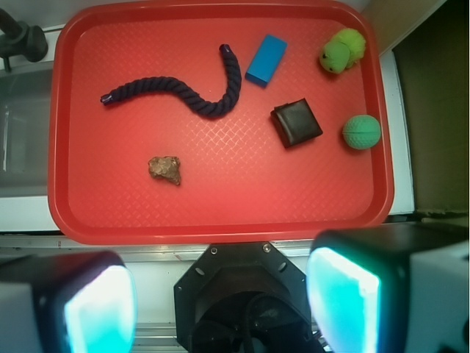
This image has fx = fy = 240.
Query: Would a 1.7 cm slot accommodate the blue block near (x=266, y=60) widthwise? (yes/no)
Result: no
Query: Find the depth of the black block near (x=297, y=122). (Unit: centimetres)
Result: It's roughly 26.9 cm from the lens.
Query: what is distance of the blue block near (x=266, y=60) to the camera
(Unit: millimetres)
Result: 286 mm, roughly.
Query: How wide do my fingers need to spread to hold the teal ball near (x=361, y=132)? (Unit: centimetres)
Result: About 4.2 cm across.
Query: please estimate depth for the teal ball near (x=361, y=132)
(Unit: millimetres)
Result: I'd estimate 262 mm.
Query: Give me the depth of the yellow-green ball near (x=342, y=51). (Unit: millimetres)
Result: I'd estimate 268 mm.
